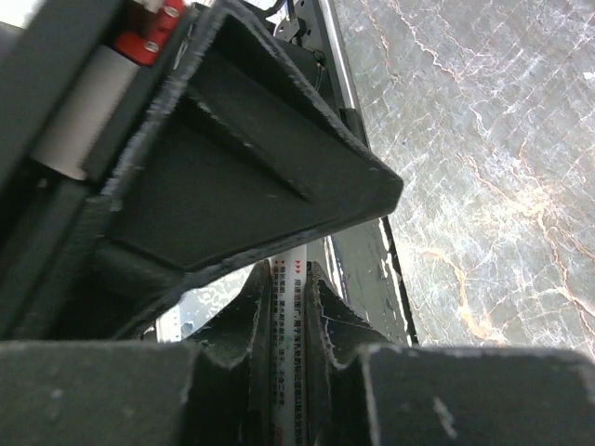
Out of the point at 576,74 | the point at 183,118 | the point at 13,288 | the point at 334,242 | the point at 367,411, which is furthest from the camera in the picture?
the point at 334,242

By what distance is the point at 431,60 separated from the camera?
309mm

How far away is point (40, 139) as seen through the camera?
0.235ft

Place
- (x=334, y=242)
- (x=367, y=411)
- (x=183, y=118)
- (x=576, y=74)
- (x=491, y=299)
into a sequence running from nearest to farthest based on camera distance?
(x=367, y=411) < (x=183, y=118) < (x=576, y=74) < (x=491, y=299) < (x=334, y=242)

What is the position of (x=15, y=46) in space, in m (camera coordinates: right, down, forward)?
(-0.047, -0.029, 0.066)

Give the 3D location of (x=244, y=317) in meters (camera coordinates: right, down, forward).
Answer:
(-0.012, 0.021, 0.091)

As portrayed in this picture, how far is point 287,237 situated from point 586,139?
0.209 m

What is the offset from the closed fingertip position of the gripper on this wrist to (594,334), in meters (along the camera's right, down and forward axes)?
(0.163, 0.043, 0.067)

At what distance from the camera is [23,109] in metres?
0.067

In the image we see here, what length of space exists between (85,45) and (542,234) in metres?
0.254

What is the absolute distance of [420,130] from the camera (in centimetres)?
31.4

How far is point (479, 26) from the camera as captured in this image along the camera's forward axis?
279 millimetres

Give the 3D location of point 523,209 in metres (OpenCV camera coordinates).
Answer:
(0.141, -0.008, 0.249)

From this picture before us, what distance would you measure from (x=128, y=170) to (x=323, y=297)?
5.6cm

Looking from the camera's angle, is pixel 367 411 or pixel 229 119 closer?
pixel 367 411

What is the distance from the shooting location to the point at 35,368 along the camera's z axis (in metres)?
0.033

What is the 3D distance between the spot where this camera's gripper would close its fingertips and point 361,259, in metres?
0.215

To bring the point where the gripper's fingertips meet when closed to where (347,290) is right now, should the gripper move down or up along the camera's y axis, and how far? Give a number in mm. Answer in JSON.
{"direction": "down", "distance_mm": 44}

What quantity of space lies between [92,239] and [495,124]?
26.5cm

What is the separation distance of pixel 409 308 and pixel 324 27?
289mm

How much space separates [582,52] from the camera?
229 millimetres

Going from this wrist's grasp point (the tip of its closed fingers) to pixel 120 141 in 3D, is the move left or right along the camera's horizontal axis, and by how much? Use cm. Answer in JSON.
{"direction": "left", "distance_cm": 3.3}

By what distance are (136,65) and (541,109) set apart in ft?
0.806

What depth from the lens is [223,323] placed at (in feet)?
0.290

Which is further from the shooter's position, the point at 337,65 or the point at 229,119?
the point at 337,65

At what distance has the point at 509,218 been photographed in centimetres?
25.7

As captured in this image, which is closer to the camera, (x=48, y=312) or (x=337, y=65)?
(x=48, y=312)
